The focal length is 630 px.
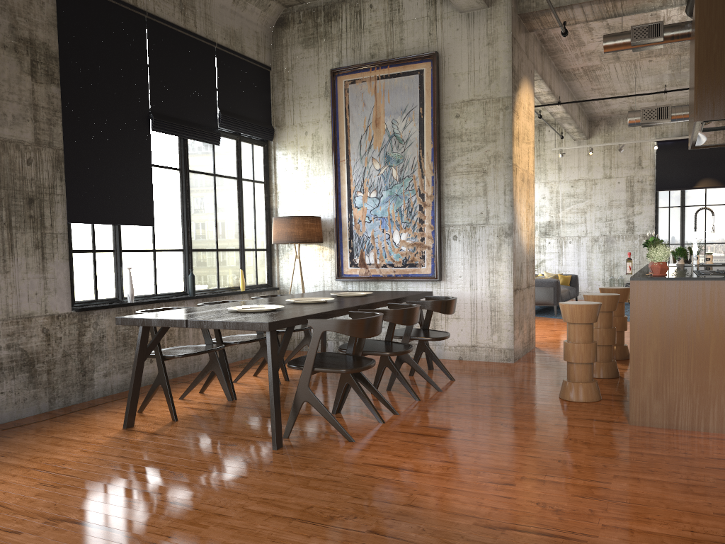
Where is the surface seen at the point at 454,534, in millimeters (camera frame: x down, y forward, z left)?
(1295, 3358, -494)

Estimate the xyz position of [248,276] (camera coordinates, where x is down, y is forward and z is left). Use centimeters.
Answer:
(-23, 940, 171)

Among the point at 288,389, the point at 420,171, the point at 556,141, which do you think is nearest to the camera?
the point at 288,389

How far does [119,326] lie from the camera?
7072mm

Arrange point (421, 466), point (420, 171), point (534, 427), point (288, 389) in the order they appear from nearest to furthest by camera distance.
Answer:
point (421, 466) < point (534, 427) < point (288, 389) < point (420, 171)

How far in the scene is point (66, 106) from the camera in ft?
21.2

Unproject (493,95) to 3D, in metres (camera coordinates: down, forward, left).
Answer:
(-2.60, 8.28, -1.73)

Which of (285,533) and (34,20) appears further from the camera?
(34,20)

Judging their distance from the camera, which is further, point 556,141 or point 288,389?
point 556,141

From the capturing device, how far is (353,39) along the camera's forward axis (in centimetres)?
911

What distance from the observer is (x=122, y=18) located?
7.10 metres

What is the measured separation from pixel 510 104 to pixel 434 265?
234cm

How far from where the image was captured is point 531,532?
336 centimetres

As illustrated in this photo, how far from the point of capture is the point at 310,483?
415cm

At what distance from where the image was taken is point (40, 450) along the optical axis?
5007mm

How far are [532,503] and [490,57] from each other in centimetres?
632

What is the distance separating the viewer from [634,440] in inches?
193

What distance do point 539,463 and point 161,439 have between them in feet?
9.96

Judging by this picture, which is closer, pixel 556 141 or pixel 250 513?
pixel 250 513

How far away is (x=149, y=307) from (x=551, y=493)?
5.27m

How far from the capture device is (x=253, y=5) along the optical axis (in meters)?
9.10

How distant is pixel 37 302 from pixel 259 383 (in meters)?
2.53

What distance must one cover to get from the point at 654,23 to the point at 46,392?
861 centimetres
